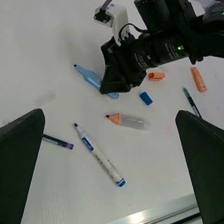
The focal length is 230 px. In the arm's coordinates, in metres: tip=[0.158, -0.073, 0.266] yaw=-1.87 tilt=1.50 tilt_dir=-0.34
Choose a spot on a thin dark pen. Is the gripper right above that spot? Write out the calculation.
Thin dark pen: at (57, 142)
Where the gripper would land: (41, 190)
Offset right in the picture: about 0.012 m
Offset up in the picture: about 0.076 m
Picture right, in the arm's axes = (cos(yaw), sin(yaw)) = (cos(-1.87), sin(-1.87)) = (-0.295, -0.956)
Picture up, in the arm's axes = (-sin(yaw), cos(yaw)) = (0.956, -0.295)
Move = offset right * picture right + offset up * picture up = 0.012 * (-0.295, -0.956) + 0.076 * (0.956, -0.295) = (0.069, -0.034) m
Goal = tip + move = (0.158, -0.073) + (0.069, -0.034) = (0.227, -0.107) m
Length of the move = sqrt(0.069^2 + (-0.034)^2) = 0.077 m
Lined up (within 0.02 m)? 0.077 >= 0.02, so no
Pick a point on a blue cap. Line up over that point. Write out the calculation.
Blue cap: at (146, 97)
Where the gripper would land: (41, 190)
Offset right in the picture: about 0.198 m
Offset up in the picture: about 0.216 m
Picture right, in the arm's axes = (cos(yaw), sin(yaw)) = (cos(-1.87), sin(-1.87)) = (-0.295, -0.956)
Picture up, in the arm's axes = (-sin(yaw), cos(yaw)) = (0.956, -0.295)
Move = offset right * picture right + offset up * picture up = 0.198 * (-0.295, -0.956) + 0.216 * (0.956, -0.295) = (0.148, -0.253) m
Goal = tip + move = (0.158, -0.073) + (0.148, -0.253) = (0.306, -0.326) m
Length of the move = sqrt(0.148^2 + (-0.253)^2) = 0.293 m
Lined up before moving (within 0.02 m)? 0.293 >= 0.02, so no
